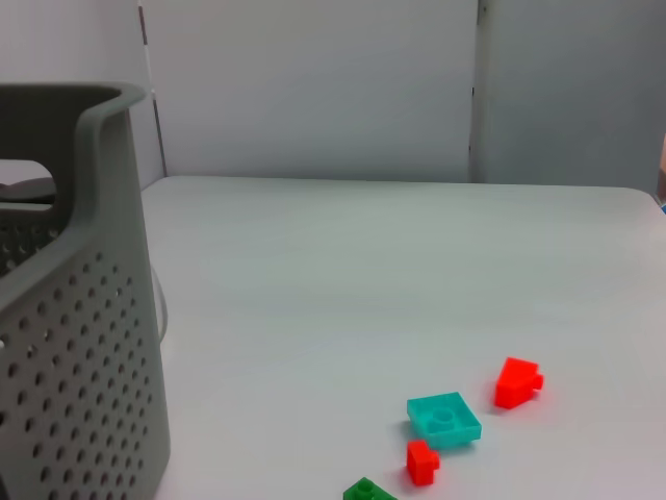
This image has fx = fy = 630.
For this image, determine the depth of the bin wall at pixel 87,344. approx. 0.232 m
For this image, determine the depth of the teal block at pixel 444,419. approx. 0.350 m
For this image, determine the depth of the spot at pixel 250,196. approx. 0.744 m
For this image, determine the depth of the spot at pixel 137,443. approx. 0.278 m
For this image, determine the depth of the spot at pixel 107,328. approx. 0.246 m
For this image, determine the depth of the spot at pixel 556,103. approx. 0.766 m
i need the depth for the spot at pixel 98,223 approx. 0.221 m
